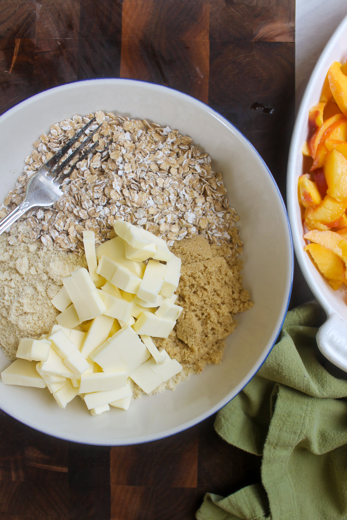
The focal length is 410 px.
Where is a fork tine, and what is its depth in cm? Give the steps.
Position in the image: (74, 153)
Edge pixels: (54, 174), (101, 125)
Apparent size = √((101 - 54)² + (174 - 125)²) = 68 px
Real size ≈ 4.8 cm
Distance from the camera = focal length · real size / apparent size = 410 · 4.8 / 68 = 28.9 cm
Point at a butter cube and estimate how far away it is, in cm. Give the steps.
Position in the image: (121, 352)
Edge pixels: (95, 362), (143, 344)
Apparent size = √((143 - 95)² + (362 - 344)²) = 51 px
Real size ≈ 3.4 cm
Distance from the camera = focal length · real size / apparent size = 410 · 3.4 / 51 = 27.3 cm
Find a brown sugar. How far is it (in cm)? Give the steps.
Position in the image: (206, 302)
Edge pixels: (194, 371), (215, 245)
Apparent size = √((215 - 194)² + (371 - 245)²) = 128 px
Real size ≈ 9.1 cm
Distance from the camera = focal length · real size / apparent size = 410 · 9.1 / 128 = 29.1 cm
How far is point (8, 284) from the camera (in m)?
0.288
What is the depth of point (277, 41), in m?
0.319
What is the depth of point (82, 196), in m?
0.287
